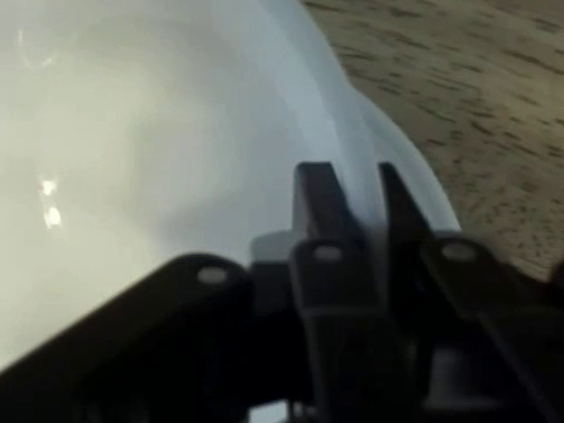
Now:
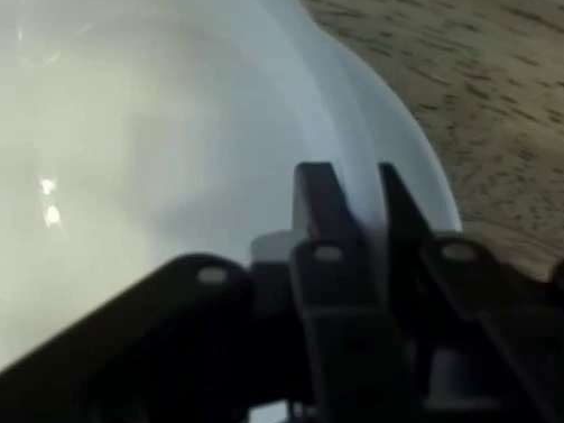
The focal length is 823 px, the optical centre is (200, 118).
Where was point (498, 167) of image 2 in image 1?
[501, 198]
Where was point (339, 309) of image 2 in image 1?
on the gripper
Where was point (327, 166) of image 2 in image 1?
on the gripper
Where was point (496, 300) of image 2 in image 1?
on the gripper
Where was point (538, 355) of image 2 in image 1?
on the gripper
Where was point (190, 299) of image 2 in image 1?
on the gripper
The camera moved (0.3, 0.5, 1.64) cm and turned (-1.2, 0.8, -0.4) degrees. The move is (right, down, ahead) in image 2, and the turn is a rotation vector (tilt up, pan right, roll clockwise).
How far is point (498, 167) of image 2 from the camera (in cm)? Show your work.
In image 1: (501, 198)
Lens distortion: small
Without the rotation = (501, 198) rotated by (1.2, -0.8, 0.4) degrees = (487, 182)
Disparity in y = 182 - 167 = 15 px
Pixels from centre = 182 - 118 = 64 px
Depth = (focal length * move down - pixels from centre * move ahead) / disparity = (823 * 0.5 - 64 * 1.64) / 15 = (411.5 - 104.96) / 15 = 306.54 / 15 = 20.4 cm
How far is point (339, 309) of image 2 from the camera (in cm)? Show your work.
In image 1: it moves with the camera, so can't triangulate
Estimated depth: about 10.6 cm
